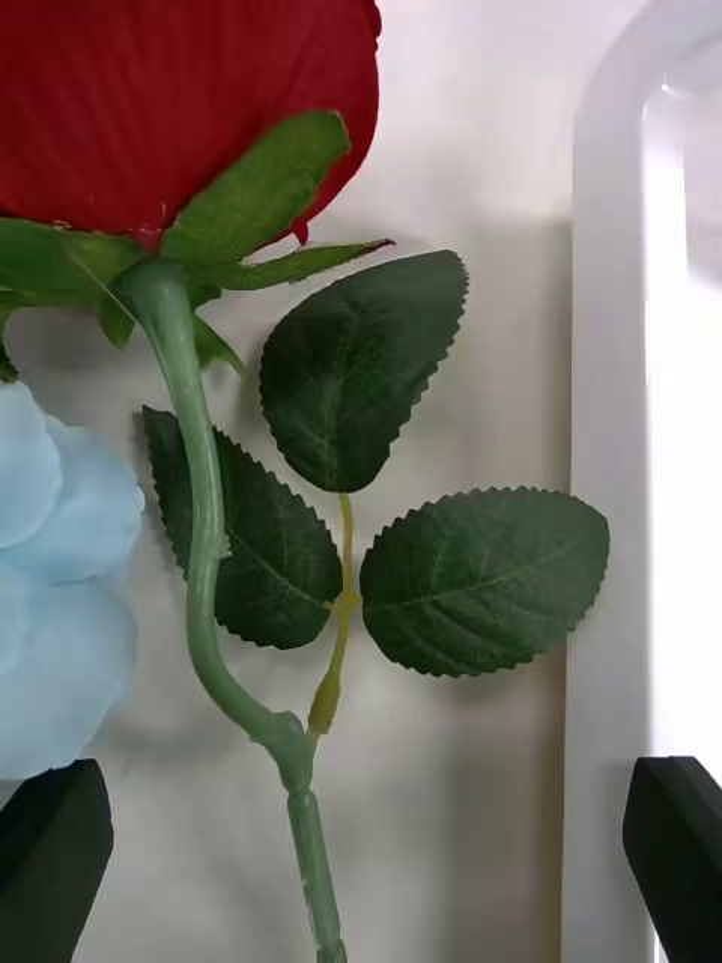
> Suppose the photo is turned upside down. Does the dark leaf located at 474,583 end up nearer the top than the rose located at 89,115?
yes
> Which of the rose located at 89,115 or the dark leaf leaves more empty space between itself and the top of the image?
the dark leaf
> In the camera image, the dark leaf is present on which side of the rose located at 89,115: right or left?
right
> Were the dark leaf and the rose located at 89,115 swapped, would the camera then see the dark leaf to the right or left of the rose located at 89,115?
left
